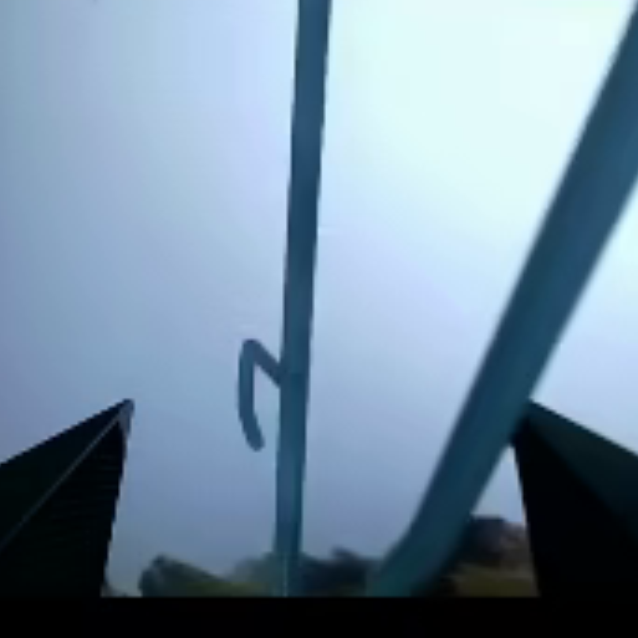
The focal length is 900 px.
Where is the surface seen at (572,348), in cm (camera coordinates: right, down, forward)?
(4.9, 0.6, 17.6)

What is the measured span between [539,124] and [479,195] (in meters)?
0.018

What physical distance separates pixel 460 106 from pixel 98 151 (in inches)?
3.37

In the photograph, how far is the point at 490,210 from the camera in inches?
6.92

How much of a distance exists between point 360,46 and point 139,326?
0.085 metres

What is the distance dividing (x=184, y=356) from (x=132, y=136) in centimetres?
5.3

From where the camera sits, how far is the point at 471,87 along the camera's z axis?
170 mm

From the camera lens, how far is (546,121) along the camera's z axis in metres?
0.166

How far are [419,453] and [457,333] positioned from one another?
31 mm

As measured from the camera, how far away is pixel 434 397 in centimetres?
19.6

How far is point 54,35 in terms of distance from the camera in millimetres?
203

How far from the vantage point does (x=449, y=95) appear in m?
0.172

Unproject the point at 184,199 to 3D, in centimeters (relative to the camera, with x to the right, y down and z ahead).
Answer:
(-3.0, -2.7, 20.1)

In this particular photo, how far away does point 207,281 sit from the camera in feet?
0.675

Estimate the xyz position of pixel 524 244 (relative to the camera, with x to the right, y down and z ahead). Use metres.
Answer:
(0.040, -0.015, 0.176)

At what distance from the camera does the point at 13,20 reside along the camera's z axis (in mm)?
207

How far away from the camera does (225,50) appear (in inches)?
7.45
